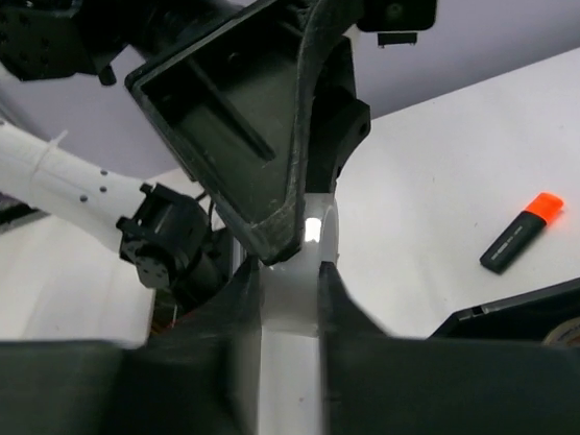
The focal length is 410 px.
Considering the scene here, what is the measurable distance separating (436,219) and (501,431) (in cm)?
45.9

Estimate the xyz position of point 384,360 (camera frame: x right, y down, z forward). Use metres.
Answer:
(0.009, 0.014, 0.040)

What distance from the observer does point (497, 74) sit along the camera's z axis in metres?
0.657

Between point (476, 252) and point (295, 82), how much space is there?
0.336 m

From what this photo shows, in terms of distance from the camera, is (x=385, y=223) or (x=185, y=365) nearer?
(x=185, y=365)

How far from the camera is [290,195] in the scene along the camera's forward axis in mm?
129

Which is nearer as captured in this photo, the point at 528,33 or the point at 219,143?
the point at 219,143

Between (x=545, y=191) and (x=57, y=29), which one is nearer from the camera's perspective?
(x=57, y=29)

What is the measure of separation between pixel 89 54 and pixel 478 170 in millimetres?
429

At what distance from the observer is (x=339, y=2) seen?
15.9 cm

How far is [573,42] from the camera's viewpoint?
62.9 centimetres

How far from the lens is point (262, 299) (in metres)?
0.135

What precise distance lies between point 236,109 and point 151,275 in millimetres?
313

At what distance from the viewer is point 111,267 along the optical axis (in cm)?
62.3

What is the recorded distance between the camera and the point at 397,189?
0.517 metres

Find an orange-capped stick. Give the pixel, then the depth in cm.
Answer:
[522, 232], 39.3 cm

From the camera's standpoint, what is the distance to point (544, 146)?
47.5 centimetres

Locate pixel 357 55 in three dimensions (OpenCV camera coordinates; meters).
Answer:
(0.105, -0.251, 0.629)
